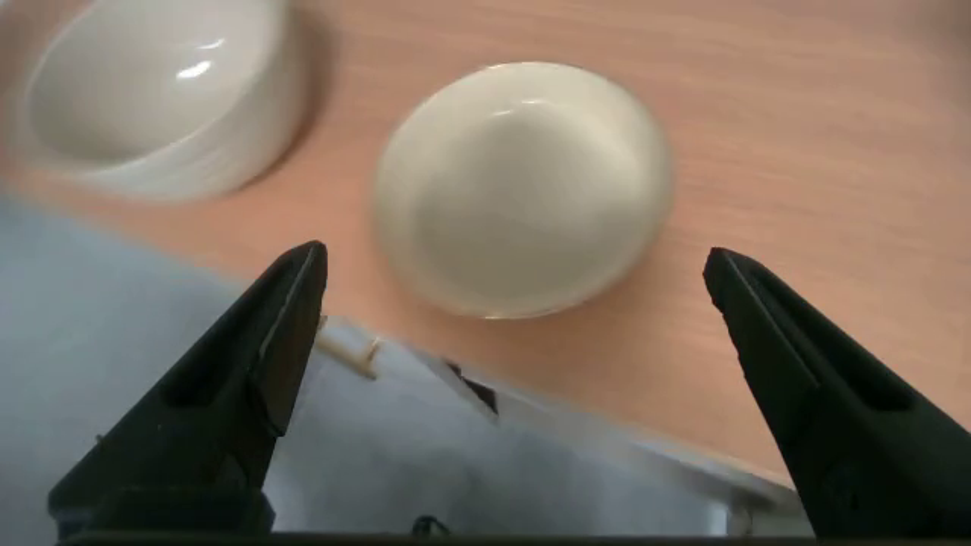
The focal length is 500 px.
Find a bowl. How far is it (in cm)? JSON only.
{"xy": [524, 175], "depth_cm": 24.1}
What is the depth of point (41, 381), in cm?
57.9
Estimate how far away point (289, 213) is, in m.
0.264
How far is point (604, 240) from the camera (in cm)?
21.8
